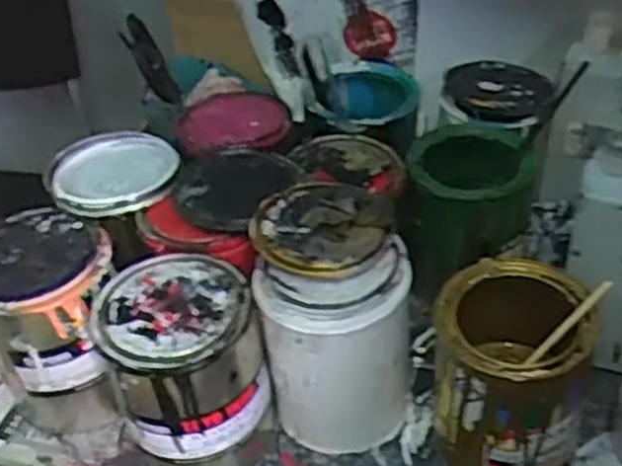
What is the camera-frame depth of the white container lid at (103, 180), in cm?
65.9
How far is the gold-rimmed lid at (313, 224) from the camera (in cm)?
56.8
